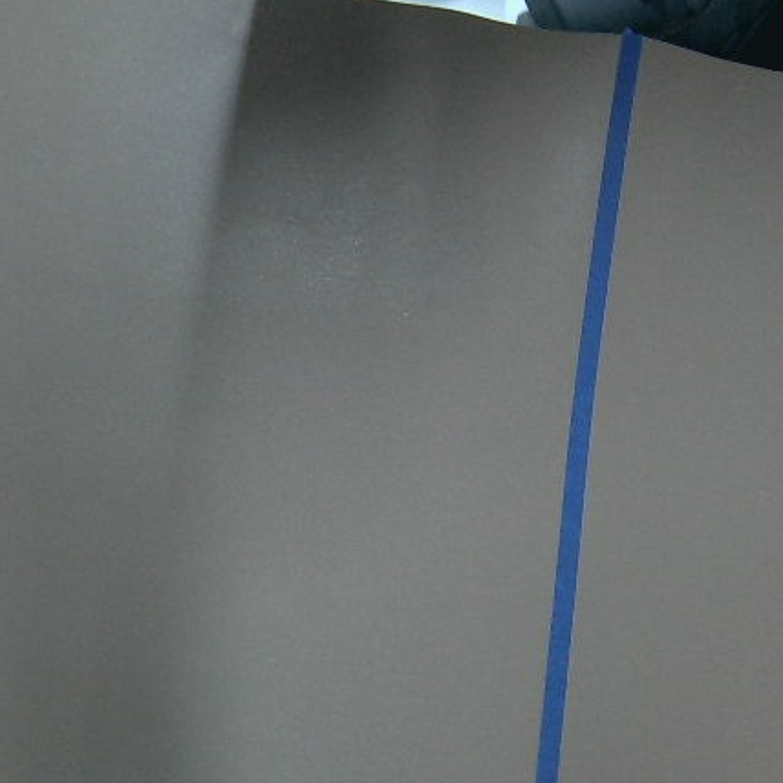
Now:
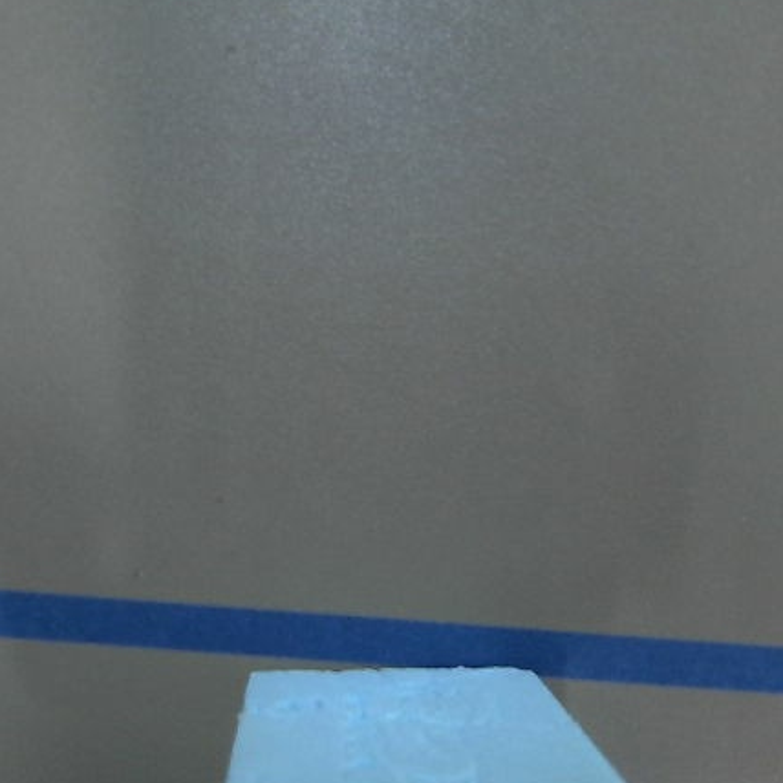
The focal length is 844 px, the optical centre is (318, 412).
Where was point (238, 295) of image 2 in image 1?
[81, 669]
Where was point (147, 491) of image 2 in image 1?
[27, 764]
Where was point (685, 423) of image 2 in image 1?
[292, 738]
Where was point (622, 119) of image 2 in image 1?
[269, 592]
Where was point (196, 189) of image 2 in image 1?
[65, 617]
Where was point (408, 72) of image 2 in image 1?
[170, 566]
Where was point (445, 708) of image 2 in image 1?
out of view
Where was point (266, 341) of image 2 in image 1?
[92, 691]
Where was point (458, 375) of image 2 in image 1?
[184, 712]
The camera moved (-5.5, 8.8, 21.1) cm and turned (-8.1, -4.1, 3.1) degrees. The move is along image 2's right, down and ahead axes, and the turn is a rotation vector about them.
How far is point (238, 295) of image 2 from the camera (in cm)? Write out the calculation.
In image 1: (81, 669)
Lens distortion: small
Corrected for the turn = (81, 669) rotated by (8.1, 4.1, -3.1) degrees = (162, 550)
Parallax in y = 550 - 295 = 255 px
Pixels from centre = 550 - 412 = 138 px
Depth = (focal length · move down - pixels from centre · move ahead) / parallax = (844 · 8.8 - 138 · 21.1) / 255 = (7427.2 - 2911.8) / 255 = 4515.4 / 255 = 17.7 cm
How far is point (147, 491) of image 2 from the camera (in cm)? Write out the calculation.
In image 1: (27, 764)
Lens distortion: small
Corrected for the turn = (27, 764) rotated by (8.1, 4.1, -3.1) degrees = (120, 638)
Parallax in y = 638 - 491 = 147 px
Pixels from centre = 638 - 412 = 226 px
Depth = (focal length · move down - pixels from centre · move ahead) / parallax = (844 · 8.8 - 226 · 21.1) / 147 = (7427.2 - 4768.6) / 147 = 2658.6 / 147 = 18.1 cm
